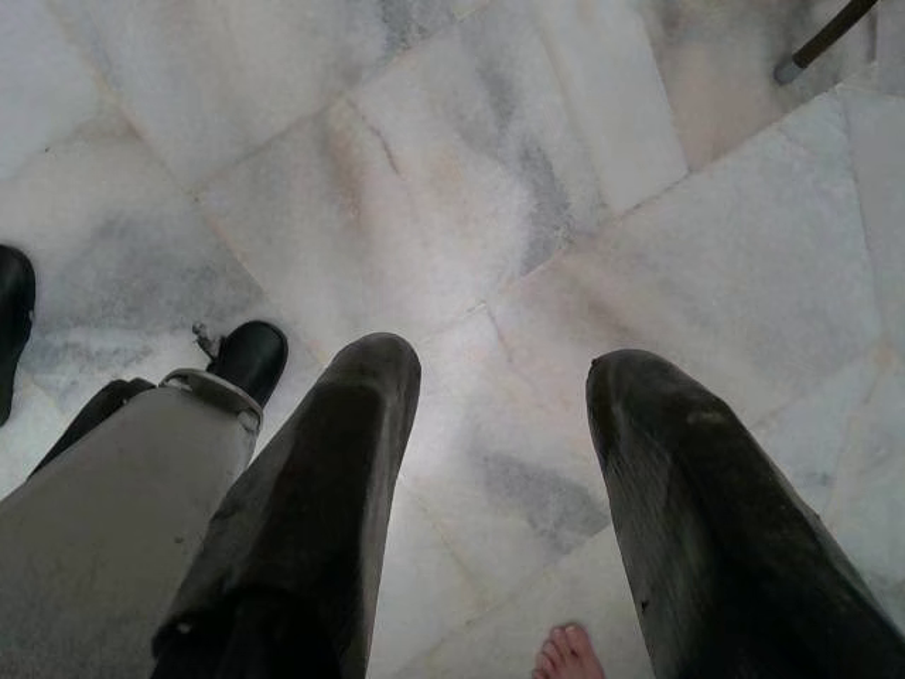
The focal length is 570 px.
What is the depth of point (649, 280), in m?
0.70
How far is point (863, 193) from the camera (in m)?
0.72
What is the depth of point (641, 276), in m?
0.70
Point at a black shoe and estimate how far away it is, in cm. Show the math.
Location: (252, 354)
Opposite edges: (221, 342), (282, 372)
Apparent size = √((282 - 221)² + (372 - 342)²) = 68 px
True size ≈ 7.4 cm
Depth = focal length · true size / apparent size = 570 · 7.4 / 68 = 62.0 cm
